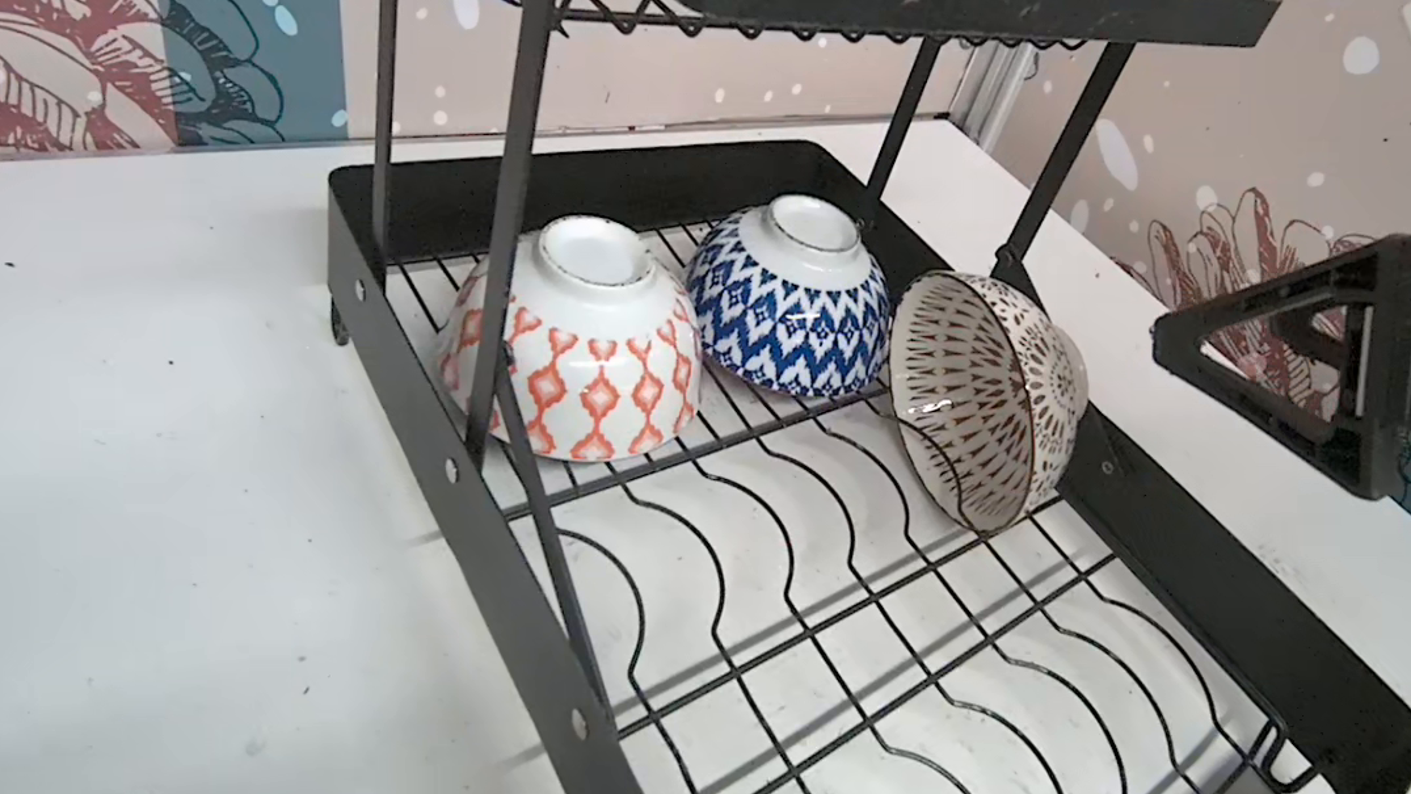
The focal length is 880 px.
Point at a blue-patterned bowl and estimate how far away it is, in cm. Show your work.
Pixel: (790, 298)
Edge pixels: (769, 204), (812, 397)
Size in pixels = sqrt((812 - 769)**2 + (397 - 204)**2) = 198 px
Real size ~ 9.0 cm
Distance = focal length * real size / size in pixels = 880 * 9.0 / 198 = 40.0 cm
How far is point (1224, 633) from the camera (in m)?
0.388
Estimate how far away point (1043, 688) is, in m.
0.353
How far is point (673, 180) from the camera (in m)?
0.489
